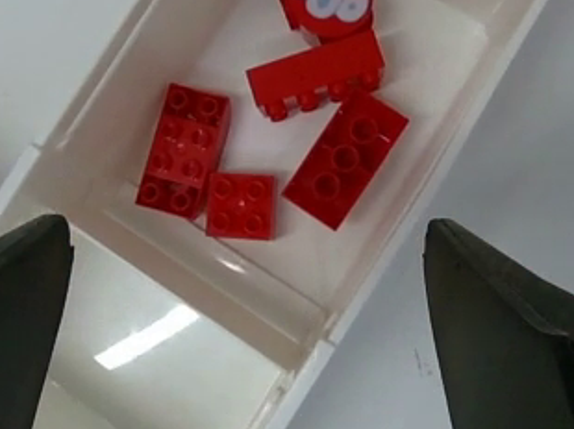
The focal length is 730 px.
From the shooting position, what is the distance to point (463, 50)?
1.177ft

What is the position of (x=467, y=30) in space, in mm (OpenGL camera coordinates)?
(90, 92, -359)

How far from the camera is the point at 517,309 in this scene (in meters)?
0.097

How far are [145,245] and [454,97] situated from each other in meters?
0.170

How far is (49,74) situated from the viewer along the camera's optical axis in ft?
1.257

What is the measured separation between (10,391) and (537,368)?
82mm

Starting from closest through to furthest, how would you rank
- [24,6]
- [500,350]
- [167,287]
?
[500,350]
[167,287]
[24,6]

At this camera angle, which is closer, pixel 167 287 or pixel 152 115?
pixel 167 287

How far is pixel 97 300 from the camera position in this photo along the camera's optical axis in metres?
0.374

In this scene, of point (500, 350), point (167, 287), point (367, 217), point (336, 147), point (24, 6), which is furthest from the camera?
point (24, 6)

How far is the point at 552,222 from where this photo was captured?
356 mm

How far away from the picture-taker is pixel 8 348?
119 millimetres

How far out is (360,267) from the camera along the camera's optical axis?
1.163 feet

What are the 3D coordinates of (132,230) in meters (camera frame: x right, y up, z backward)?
(-0.078, -0.007, -0.368)

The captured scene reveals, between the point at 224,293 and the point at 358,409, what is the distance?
0.086m

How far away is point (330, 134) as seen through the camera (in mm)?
342

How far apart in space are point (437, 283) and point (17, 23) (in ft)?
1.061

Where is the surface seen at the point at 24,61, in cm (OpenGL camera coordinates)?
(-14.2, 8.3, -38.5)

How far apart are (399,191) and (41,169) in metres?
0.167

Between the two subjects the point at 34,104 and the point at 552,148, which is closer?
the point at 552,148

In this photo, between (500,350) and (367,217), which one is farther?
(367,217)

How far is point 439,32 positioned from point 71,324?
239 millimetres

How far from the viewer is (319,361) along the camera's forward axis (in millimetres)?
273
